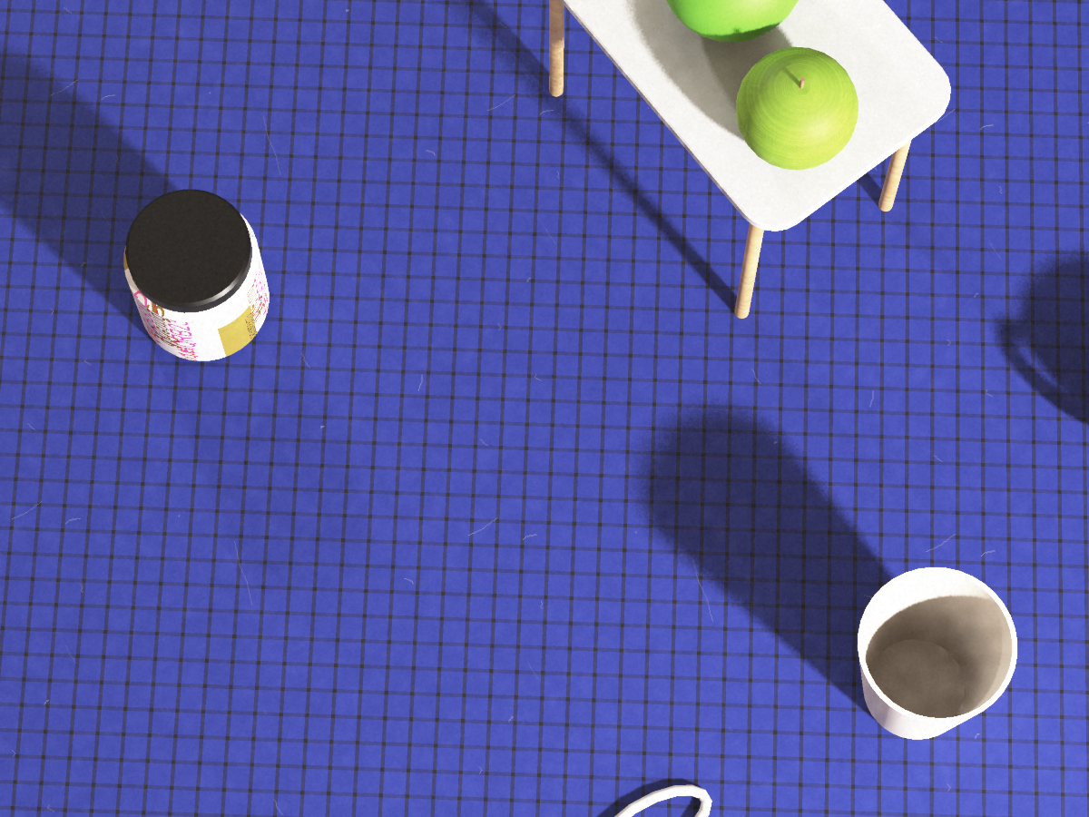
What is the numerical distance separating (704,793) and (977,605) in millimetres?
202

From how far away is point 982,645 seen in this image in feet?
6.266

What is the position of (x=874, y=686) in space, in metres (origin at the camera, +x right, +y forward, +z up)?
(0.188, 1.845, -0.159)

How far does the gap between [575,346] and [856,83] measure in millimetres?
274

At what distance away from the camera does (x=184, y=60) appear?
6.837ft

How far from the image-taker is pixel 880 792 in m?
1.943

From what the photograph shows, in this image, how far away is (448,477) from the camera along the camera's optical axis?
6.565 feet

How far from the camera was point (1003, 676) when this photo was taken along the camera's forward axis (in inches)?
73.04

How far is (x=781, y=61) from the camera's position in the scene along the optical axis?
180.0 centimetres

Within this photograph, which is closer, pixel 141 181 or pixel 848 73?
pixel 848 73

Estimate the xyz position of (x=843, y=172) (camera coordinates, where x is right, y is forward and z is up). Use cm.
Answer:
(17.1, 184.3, 13.5)

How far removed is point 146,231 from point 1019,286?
21.58 inches

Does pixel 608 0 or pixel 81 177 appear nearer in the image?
pixel 608 0

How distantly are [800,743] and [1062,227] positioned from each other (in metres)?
0.375

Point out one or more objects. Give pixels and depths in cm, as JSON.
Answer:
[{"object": "jar", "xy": [196, 275], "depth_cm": 193.2}]

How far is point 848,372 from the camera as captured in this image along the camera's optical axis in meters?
2.021

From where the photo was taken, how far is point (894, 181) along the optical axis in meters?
2.002
